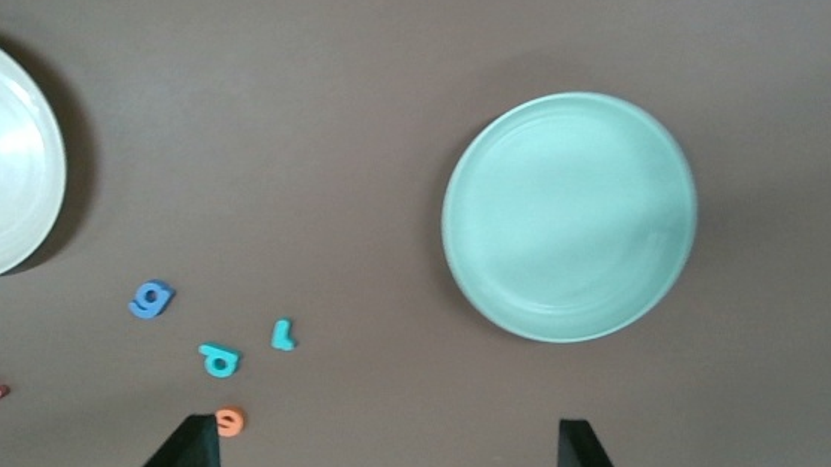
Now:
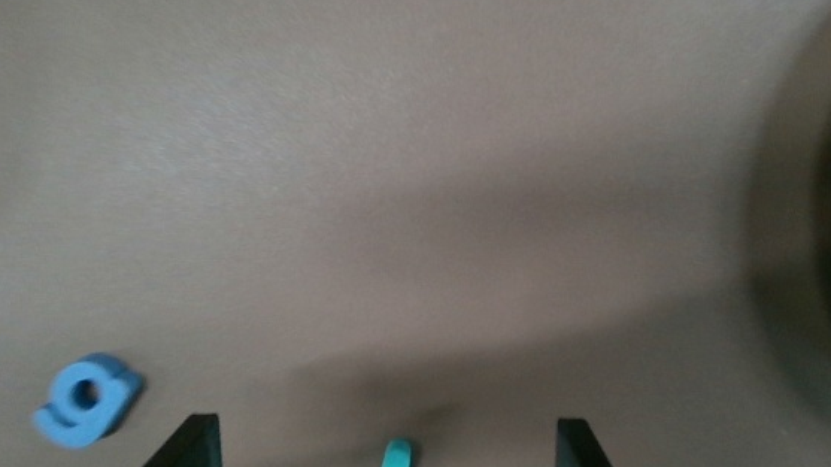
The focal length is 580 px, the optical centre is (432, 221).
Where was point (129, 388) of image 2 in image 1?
[169, 294]
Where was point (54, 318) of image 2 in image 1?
[136, 264]
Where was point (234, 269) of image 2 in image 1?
[214, 245]
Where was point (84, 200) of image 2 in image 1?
[149, 215]
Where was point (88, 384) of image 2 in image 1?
[152, 292]
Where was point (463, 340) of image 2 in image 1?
[310, 276]
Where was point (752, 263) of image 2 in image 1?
[428, 247]
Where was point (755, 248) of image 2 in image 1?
[429, 241]
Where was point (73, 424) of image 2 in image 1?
[145, 308]
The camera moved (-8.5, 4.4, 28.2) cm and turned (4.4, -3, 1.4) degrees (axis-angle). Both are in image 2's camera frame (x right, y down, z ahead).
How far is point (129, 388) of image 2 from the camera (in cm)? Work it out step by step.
Match in image 1: (169, 294)
Lens distortion: small
Corrected for the turn = (169, 294) rotated by (-4.4, 3, -1.4) degrees = (204, 344)
Disparity in x = 204 − 129 = 75 px
Pixels from centre = 204 − 432 = -228 px
Depth = (focal length × move right − pixels from centre × move ahead) ÷ disparity = (580 × (-8.5) − (-228) × 28.2) ÷ 75 = (-4930 − (-6429.6)) ÷ 75 = 1499.6 ÷ 75 = 20.0 cm
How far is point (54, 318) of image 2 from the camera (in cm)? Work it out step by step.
Match in image 1: (136, 264)
Lens distortion: small
Corrected for the turn = (136, 264) rotated by (-4.4, 3, -1.4) degrees = (173, 314)
Disparity in x = 173 − 54 = 119 px
Pixels from centre = 173 − 432 = -259 px
Depth = (focal length × move right − pixels from centre × move ahead) ÷ disparity = (580 × (-8.5) − (-259) × 28.2) ÷ 119 = (-4930 − (-7303.8)) ÷ 119 = 2373.8 ÷ 119 = 19.9 cm
